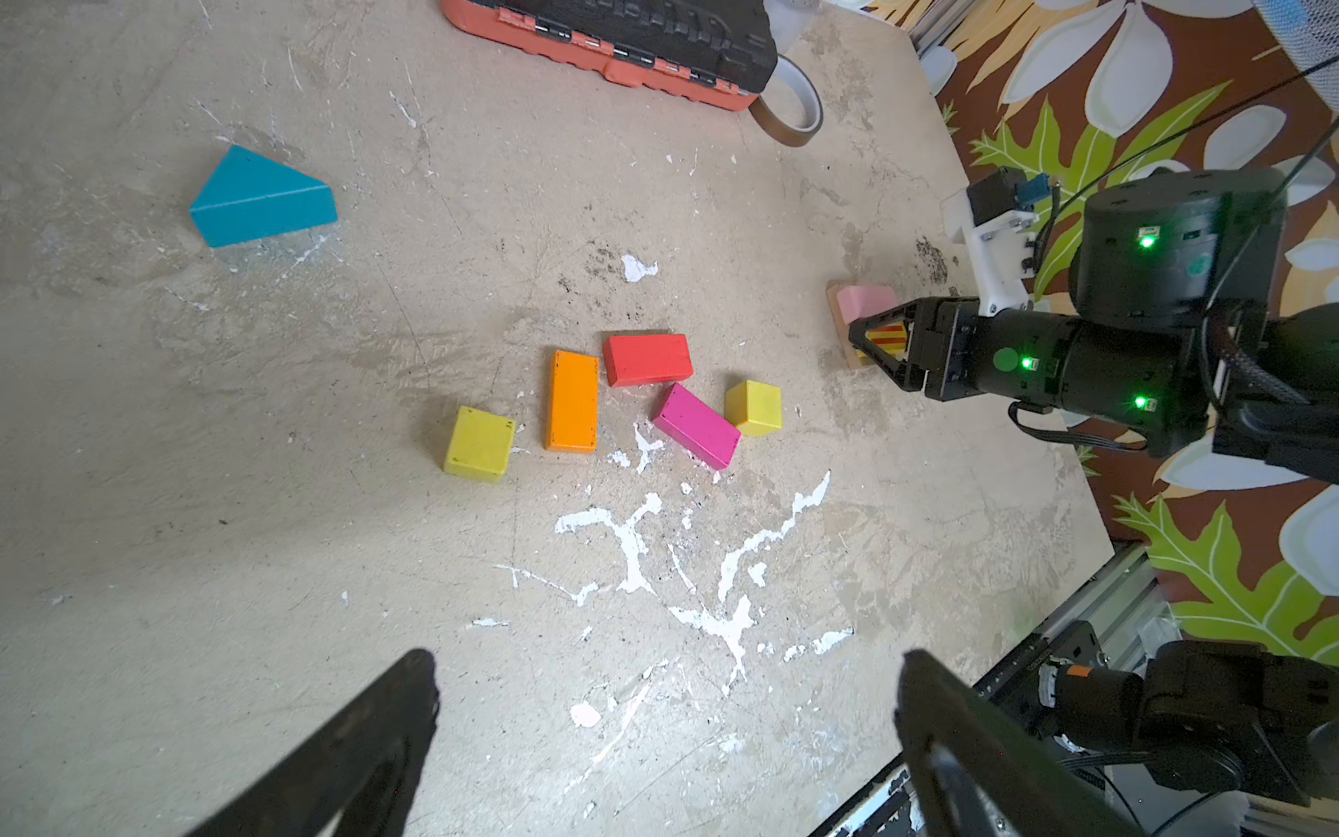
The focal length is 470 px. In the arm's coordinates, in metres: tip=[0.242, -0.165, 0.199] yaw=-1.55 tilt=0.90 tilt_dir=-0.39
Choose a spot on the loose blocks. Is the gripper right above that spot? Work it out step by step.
Loose blocks: at (573, 399)
Where the gripper would land: (506, 627)
Offset right in the picture: about 0.025 m
Offset up in the picture: about 0.121 m
Picture right, in the arm's axes = (cos(yaw), sin(yaw)) = (cos(-1.55), sin(-1.55)) = (0.021, -1.000)
Picture up, in the arm's axes = (-sin(yaw), cos(yaw)) = (1.000, 0.021)
Move = offset right * picture right + offset up * picture up = 0.025 * (0.021, -1.000) + 0.121 * (1.000, 0.021) = (0.122, -0.022) m
Goal = tip + move = (0.242, -0.165) + (0.122, -0.022) = (0.364, -0.187) m
Distance to move = sqrt(0.122^2 + (-0.022)^2) = 0.124 m
Lined up (within 0.02 m)? 0.124 >= 0.02, so no
